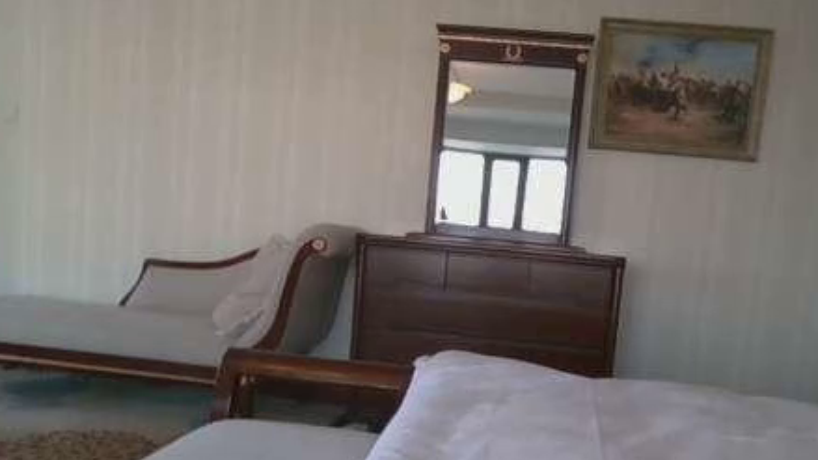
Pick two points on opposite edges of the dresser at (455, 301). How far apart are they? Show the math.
Real span ~ 109.6 cm
Endpoints: (356, 295), (616, 312)
Span in the image = sqrt((616 - 356)**2 + (312 - 295)**2) = 261 px
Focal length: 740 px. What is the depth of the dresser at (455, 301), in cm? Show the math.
Distance = focal length * real span / span in the image = 740 * 109.6 / 261 = 310.7 cm
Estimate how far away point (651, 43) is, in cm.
337.6
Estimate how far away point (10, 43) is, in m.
3.556
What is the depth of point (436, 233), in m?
3.496
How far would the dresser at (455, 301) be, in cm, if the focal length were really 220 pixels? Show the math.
Distance = focal length * real span / span in the image = 220 * 109.6 / 261 = 92.4 cm
